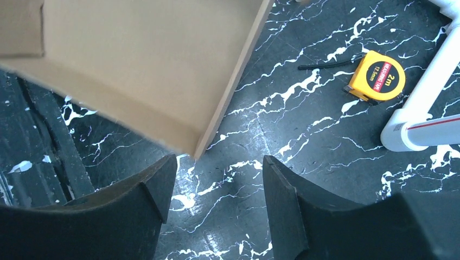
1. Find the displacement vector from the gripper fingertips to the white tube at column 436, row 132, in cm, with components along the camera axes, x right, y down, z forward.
(19.5, -1.8, 6.1)
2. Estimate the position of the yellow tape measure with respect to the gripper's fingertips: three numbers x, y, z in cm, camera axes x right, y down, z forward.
(18.7, -7.8, 13.4)
